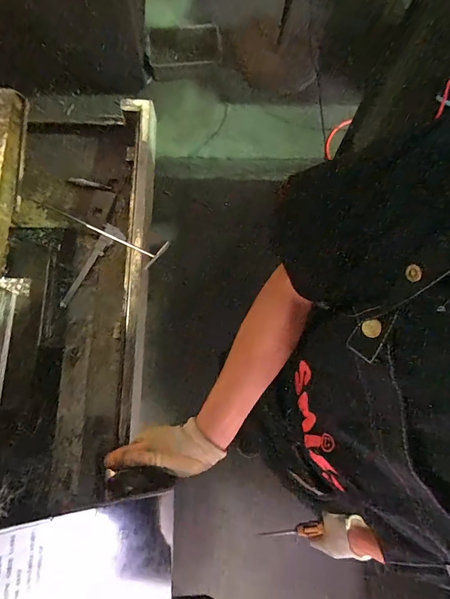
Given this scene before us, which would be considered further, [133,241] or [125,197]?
[125,197]

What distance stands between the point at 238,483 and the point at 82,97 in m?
1.798

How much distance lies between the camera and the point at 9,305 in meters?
0.641

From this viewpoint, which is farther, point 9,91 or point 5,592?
point 9,91

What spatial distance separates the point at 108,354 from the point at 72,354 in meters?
0.081

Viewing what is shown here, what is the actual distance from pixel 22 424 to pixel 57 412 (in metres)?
0.069

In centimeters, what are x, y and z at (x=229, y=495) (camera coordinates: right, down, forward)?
(1.7, 77.2, 150.3)

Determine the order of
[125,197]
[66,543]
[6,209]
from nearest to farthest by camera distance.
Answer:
[66,543] < [6,209] < [125,197]

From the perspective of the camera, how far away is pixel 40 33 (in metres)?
1.425

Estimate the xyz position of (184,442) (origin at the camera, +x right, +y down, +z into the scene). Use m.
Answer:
(-0.049, 0.173, 0.463)

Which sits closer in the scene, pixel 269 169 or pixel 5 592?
pixel 5 592

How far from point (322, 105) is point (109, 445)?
5.094ft

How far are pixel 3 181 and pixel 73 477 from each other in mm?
610

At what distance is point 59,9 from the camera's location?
132.5 cm

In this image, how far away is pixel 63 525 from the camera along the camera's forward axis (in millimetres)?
353

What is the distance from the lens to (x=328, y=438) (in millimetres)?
427

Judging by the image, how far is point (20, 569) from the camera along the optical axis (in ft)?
1.049

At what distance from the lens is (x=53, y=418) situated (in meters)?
0.826

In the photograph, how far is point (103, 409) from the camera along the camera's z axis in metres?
0.867

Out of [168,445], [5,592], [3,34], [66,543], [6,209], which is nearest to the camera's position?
[5,592]

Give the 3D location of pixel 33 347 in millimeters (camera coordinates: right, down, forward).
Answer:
(-432, 109, 862)

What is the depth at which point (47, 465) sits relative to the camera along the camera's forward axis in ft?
2.524

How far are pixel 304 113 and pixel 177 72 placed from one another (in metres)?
0.599
